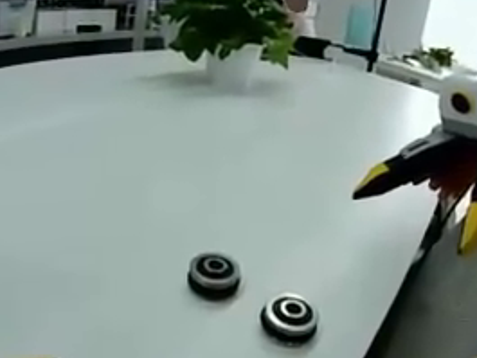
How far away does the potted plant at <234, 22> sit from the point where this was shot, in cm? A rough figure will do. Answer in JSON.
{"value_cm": 88}
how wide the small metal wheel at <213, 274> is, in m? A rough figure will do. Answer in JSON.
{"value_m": 0.04}
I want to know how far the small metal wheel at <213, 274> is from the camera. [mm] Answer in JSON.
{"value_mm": 301}
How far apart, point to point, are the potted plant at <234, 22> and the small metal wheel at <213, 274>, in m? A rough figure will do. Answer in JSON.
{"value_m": 0.75}
